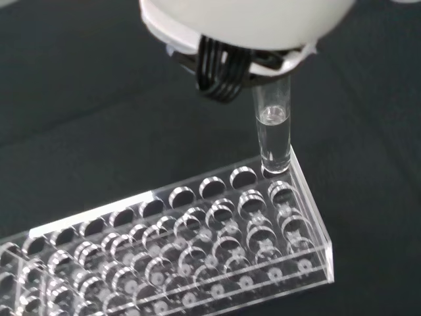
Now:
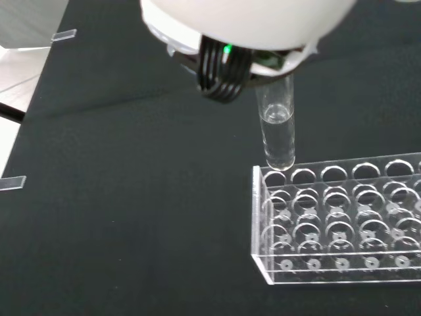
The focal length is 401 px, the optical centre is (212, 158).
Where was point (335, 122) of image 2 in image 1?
[111, 170]
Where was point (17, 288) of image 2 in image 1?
out of view
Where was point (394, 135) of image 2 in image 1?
[162, 175]
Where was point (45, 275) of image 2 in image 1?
out of view
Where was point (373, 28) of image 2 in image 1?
[149, 71]
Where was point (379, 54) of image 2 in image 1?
[153, 96]
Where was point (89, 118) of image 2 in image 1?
out of view
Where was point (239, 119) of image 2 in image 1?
[20, 184]
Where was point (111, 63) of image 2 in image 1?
out of view
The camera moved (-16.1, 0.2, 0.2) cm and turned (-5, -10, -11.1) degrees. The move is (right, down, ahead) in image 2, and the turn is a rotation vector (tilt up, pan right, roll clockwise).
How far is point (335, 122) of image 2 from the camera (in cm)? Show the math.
In image 1: (111, 170)
Lens distortion: small
Corrected for the turn = (111, 170) rotated by (5, 10, 11.1) degrees = (185, 123)
Parallax in x = 185 − 335 = -150 px
Pixels from centre = 185 − 212 = -27 px
Depth = (focal length × move right − pixels from centre × move ahead) ÷ parallax = (401 × (-16.1) − (-27) × 0.2) ÷ (-150) = (-6456.1 − (-5.4)) ÷ (-150) = -6450.7 ÷ (-150) = 43.0 cm
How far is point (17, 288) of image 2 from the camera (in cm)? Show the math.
In image 1: out of view, so can't triangulate
Depth ≈ 43.3 cm
